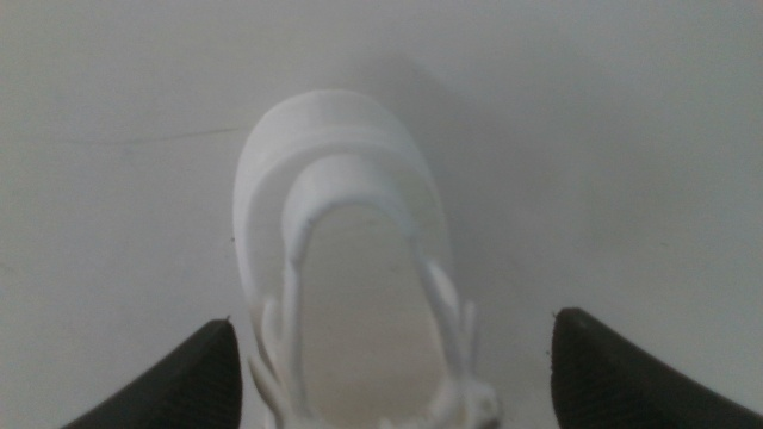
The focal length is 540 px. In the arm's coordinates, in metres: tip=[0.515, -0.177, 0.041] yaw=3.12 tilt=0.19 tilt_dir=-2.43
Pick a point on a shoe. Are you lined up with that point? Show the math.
Shoe: pixel (347, 240)
Where the gripper would land: (396, 326)
Error right in the picture ≈ -0.009 m
Error up in the picture ≈ 0.021 m
Picture right, in the arm's axes = (cos(yaw), sin(yaw)) = (cos(3.12), sin(3.12)) = (-1.000, 0.022)
Picture up, in the arm's axes = (-sin(yaw), cos(yaw)) = (-0.022, -1.000)
Move = error right × picture right + error up × picture up = -0.009 × (-1.000, 0.022) + 0.021 × (-0.022, -1.000) = (0.009, -0.021) m
Goal = tip + move = (0.515, -0.177) + (0.009, -0.021) = (0.524, -0.198) m
Distance to move = √(0.009² + (-0.021)²) = 0.023 m
Lined up (within 0.02 m)? 0.023 ≥ 0.02, so no
